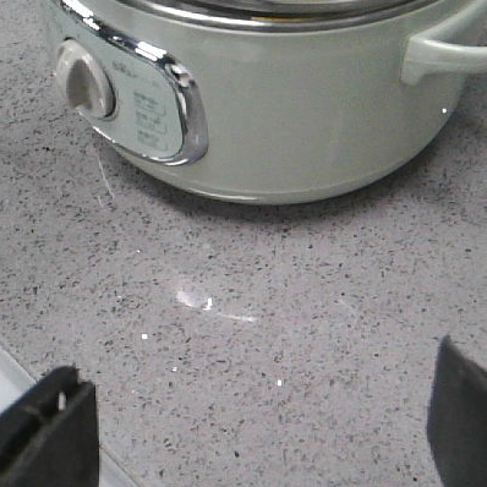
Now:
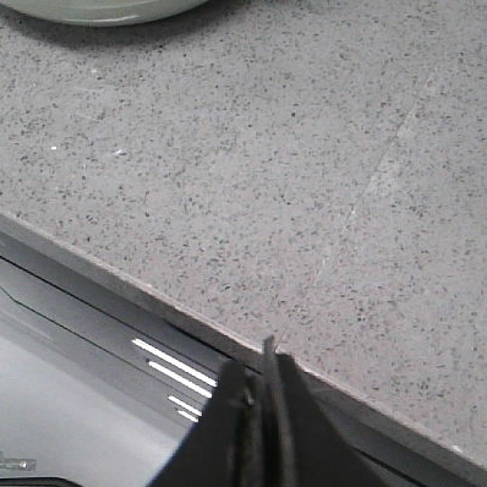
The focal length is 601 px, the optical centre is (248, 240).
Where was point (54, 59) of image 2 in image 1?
[165, 223]
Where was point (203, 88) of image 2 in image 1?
[327, 293]
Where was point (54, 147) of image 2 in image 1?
[145, 336]
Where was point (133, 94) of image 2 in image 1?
[245, 285]
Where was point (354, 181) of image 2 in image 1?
out of view
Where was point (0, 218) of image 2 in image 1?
hidden
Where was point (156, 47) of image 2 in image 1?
[279, 230]
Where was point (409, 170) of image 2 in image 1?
out of view
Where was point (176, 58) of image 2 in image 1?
[301, 248]
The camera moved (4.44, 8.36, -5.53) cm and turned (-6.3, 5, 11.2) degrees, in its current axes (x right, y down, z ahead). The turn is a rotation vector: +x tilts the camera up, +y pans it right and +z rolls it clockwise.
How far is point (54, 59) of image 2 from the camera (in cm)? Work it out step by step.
In image 1: (165, 223)
Lens distortion: small
Without the rotation = (165, 223) rotated by (6.3, -5, -11.2) degrees = (102, 178)
Shift in y = 178 − 59 = 119 px
Pixels from centre = 178 − 240 = -62 px
Depth = (focal length × move down − pixels from centre × move ahead) / shift = (601 × 8.36 − (-62) × (-5.53)) / 119 = (5024.36 − 342.86) / 119 = 4681.5 / 119 = 39.3 cm
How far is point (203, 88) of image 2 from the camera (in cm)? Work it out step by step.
In image 1: (327, 293)
Lens distortion: small
Without the rotation = (327, 293) rotated by (6.3, -5, -11.2) degrees = (277, 216)
Shift in y = 216 − 88 = 128 px
Pixels from centre = 216 − 240 = -24 px
Depth = (focal length × move down − pixels from centre × move ahead) / shift = (601 × 8.36 − (-24) × (-5.53)) / 128 = (5024.36 − 132.72) / 128 = 4891.64 / 128 = 38.2 cm
